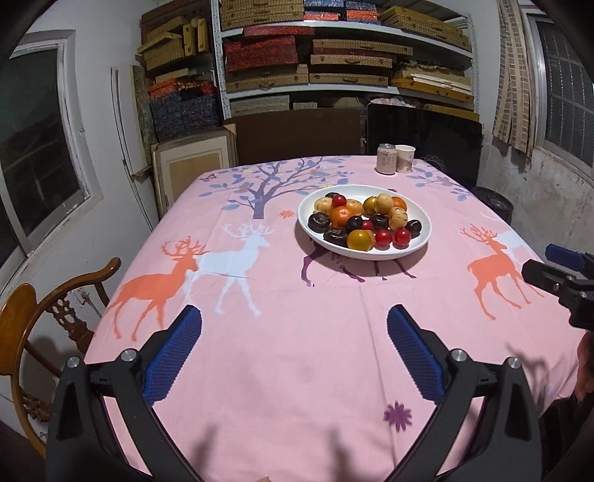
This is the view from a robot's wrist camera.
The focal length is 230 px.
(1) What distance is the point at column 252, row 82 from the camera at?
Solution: Roughly 45.6 inches.
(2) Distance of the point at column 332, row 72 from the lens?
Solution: Roughly 45.1 inches.
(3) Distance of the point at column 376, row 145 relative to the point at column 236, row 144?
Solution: Roughly 35.8 inches.
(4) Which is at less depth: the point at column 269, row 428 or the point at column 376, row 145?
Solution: The point at column 269, row 428.
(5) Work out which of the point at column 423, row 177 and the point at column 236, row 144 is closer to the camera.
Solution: The point at column 423, row 177.
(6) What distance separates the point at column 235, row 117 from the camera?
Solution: Roughly 50.9 inches.
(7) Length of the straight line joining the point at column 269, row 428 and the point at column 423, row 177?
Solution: Roughly 29.3 inches.
